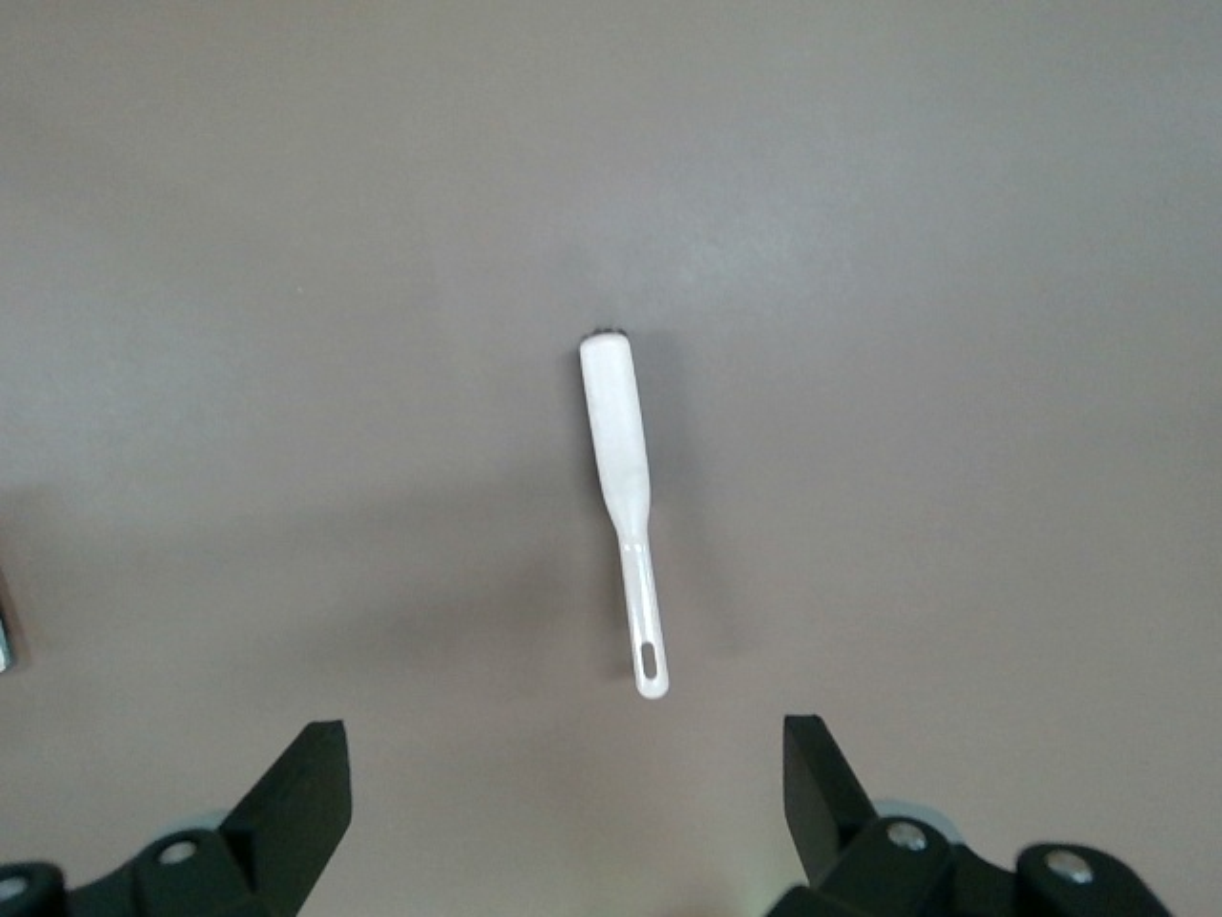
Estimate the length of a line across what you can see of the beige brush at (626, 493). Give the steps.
Actual size ~ 28.2 cm
Opposite edges: (602, 332), (658, 698)
Apparent size = sqrt((658 - 602)**2 + (698 - 332)**2) = 370 px
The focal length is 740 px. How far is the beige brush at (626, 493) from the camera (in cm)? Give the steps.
Distance = focal length * actual size / apparent size = 740 * 28.2 / 370 = 56.4 cm
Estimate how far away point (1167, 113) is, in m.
0.554
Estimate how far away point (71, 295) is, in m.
0.591
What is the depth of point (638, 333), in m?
0.590
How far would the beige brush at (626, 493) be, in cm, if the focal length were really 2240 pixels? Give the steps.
Distance = focal length * actual size / apparent size = 2240 * 28.2 / 370 = 170.7 cm
